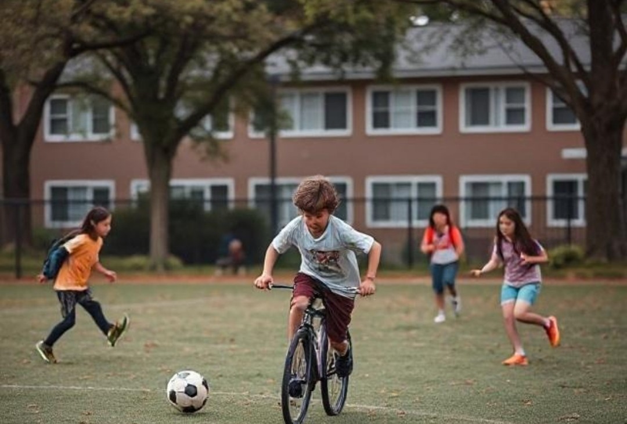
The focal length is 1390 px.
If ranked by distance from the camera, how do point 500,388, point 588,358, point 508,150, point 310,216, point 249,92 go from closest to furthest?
point 310,216 → point 500,388 → point 588,358 → point 249,92 → point 508,150

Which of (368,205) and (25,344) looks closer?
(25,344)

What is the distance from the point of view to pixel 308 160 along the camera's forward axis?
48.9 m

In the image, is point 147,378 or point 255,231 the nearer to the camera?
point 147,378

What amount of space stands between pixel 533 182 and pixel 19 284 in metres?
20.4

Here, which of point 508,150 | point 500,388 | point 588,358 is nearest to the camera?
point 500,388

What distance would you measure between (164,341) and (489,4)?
15887 millimetres

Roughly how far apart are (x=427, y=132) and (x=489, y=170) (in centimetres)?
249

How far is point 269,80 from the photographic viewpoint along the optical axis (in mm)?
45969

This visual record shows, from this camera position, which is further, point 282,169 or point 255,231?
point 282,169

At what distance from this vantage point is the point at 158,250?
3825 cm

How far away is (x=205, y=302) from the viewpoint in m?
25.5

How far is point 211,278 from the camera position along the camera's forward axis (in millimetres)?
35875

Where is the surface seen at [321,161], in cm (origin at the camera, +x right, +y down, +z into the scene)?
(30, -179, 4900)

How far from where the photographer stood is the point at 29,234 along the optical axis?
4012 cm

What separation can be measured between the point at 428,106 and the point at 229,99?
9.85 meters

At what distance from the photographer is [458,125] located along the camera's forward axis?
1876 inches

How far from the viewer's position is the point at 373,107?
1908 inches

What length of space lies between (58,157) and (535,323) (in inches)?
1530

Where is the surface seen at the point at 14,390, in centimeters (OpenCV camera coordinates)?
(-258, 154, 1202)

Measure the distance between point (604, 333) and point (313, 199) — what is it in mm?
9639

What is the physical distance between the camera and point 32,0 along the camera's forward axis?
2342 cm

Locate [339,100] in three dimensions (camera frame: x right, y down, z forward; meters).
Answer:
(0.93, -3.92, 48.91)
